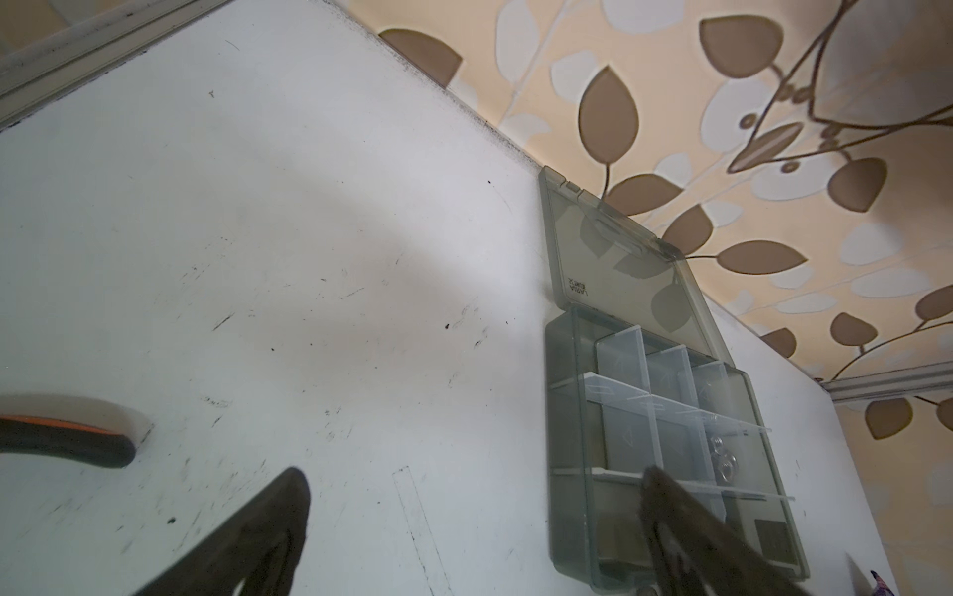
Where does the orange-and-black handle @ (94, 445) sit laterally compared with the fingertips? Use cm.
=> left by 17.1 cm
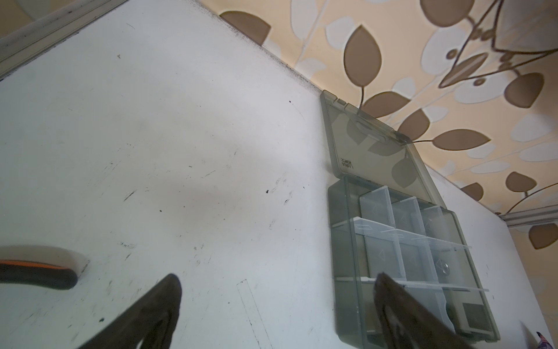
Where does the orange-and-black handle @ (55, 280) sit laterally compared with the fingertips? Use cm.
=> left by 16.4 cm
